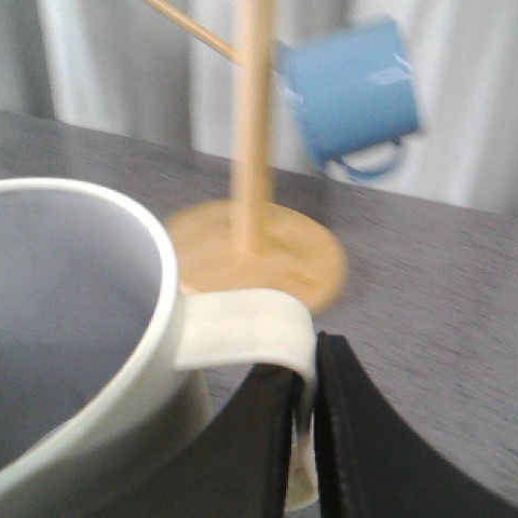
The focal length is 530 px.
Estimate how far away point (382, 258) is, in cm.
40.0
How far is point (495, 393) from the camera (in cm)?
30.5
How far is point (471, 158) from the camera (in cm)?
46.7
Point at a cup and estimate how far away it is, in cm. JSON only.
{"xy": [348, 92], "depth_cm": 28.6}
